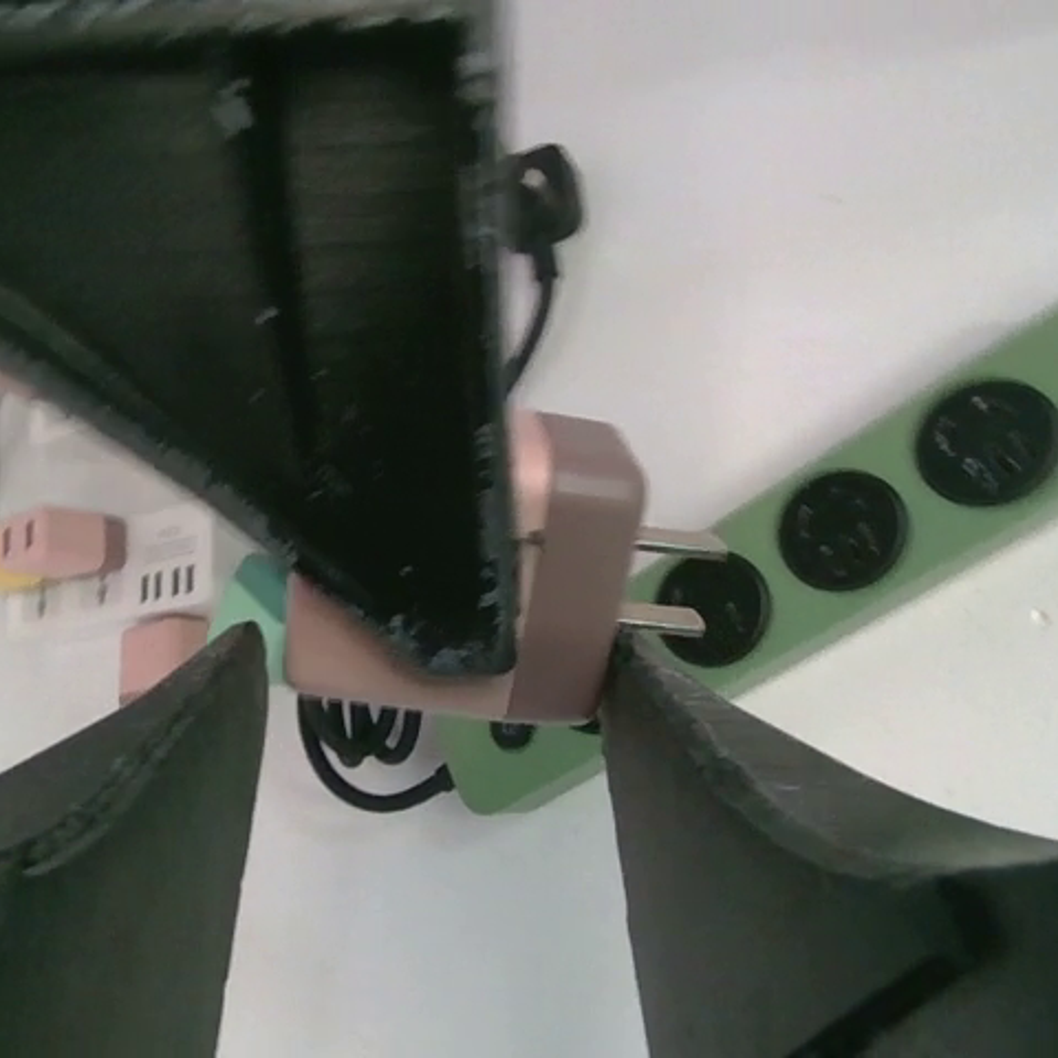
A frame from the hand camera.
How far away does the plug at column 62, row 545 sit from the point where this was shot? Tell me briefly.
The z-distance from the camera to the plug at column 62, row 545 is 0.427 metres.
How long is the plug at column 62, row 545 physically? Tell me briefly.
End to end, the plug at column 62, row 545 spans about 0.054 metres.
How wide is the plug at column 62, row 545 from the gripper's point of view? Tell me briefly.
The breadth of the plug at column 62, row 545 is about 0.033 metres.
